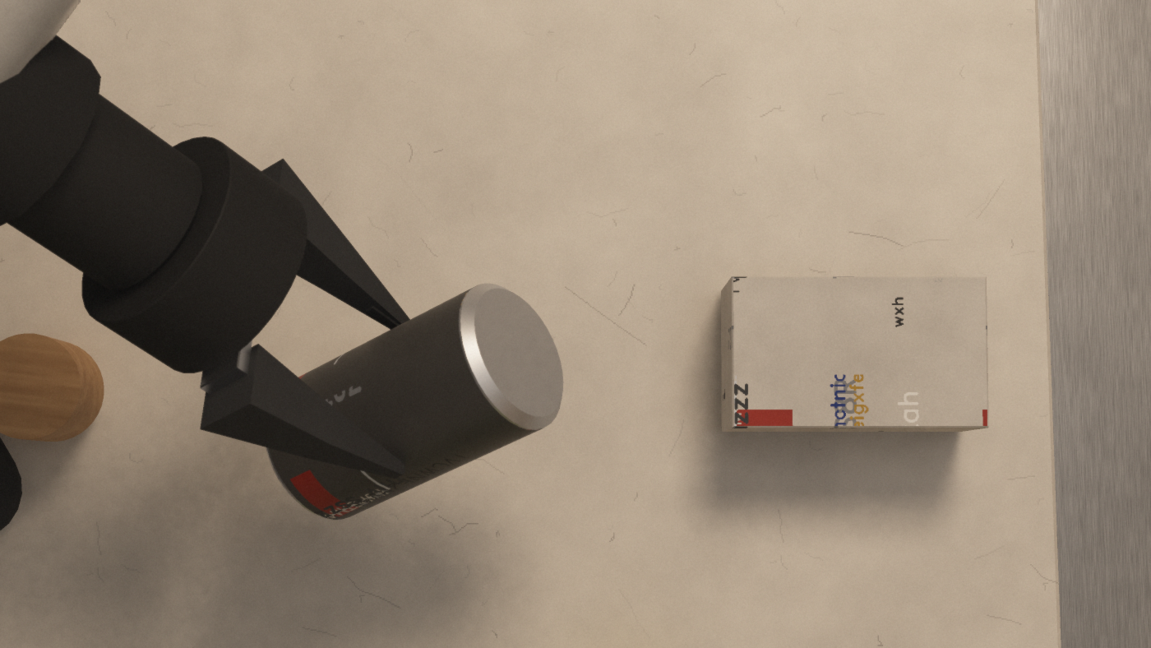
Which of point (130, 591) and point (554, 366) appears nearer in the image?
point (554, 366)

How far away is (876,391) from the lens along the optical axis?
96.5cm

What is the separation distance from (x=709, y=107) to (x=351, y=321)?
0.211 meters

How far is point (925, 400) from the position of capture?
96.5 cm

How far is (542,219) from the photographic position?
104.5 cm

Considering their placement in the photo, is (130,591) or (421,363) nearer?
(421,363)

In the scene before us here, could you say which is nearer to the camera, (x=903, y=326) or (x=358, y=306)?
(x=358, y=306)

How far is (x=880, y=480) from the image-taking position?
103.5 centimetres

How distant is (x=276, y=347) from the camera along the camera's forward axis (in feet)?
3.412

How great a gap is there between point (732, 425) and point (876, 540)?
0.391 ft

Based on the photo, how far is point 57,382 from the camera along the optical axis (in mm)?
989

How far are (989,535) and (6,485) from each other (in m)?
0.489

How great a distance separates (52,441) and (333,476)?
21.1cm

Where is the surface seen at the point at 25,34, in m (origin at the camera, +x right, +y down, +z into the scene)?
(-0.190, -0.100, 0.714)

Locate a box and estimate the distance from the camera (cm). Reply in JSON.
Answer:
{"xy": [854, 354], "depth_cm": 96.6}

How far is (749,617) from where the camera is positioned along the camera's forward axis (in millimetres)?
1029

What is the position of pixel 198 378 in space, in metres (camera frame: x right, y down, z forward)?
(-0.189, 0.027, 1.039)

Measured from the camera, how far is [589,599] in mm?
1030
